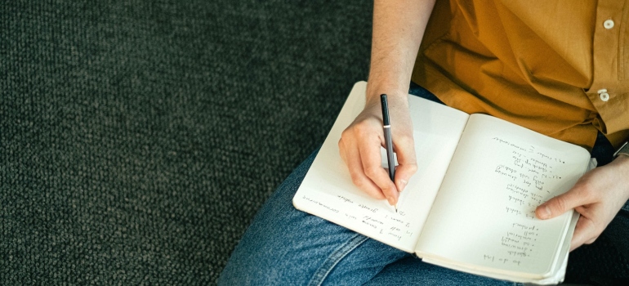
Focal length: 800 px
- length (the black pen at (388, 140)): 13.0 cm.
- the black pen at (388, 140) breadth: 0.8 cm.
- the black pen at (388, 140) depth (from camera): 87.9 cm.
